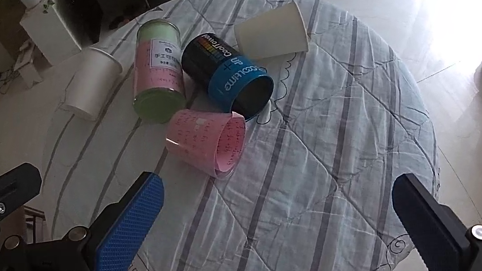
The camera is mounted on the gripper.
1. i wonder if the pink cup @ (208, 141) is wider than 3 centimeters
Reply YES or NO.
YES
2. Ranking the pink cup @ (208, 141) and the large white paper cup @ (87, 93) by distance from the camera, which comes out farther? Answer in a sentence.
The large white paper cup is more distant.
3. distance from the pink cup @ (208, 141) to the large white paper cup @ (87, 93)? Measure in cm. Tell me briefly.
20.7 centimeters or so.
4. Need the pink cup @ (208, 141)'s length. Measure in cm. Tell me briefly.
8.4 centimeters or so.
